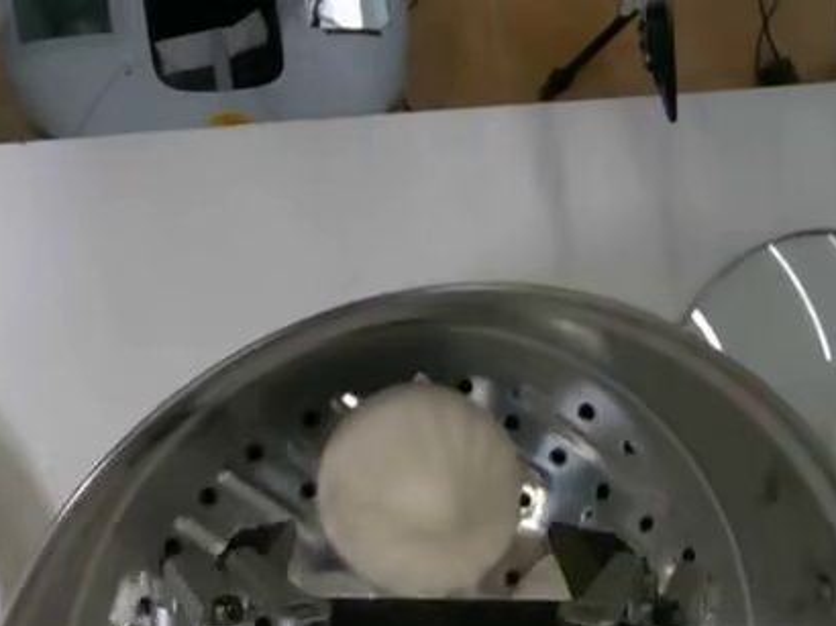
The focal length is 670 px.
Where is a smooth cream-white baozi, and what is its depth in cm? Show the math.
Pixel: (419, 486)
Edge pixels: (346, 416), (494, 564)
Apparent span = √((494 − 346)² + (564 − 416)²) = 209 px
Physical span ≈ 7.4 cm
Distance = focal length × physical span / apparent span = 670 × 7.4 / 209 = 23.7 cm
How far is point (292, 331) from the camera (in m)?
0.189
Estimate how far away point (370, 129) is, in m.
0.416
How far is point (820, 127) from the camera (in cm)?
48.4
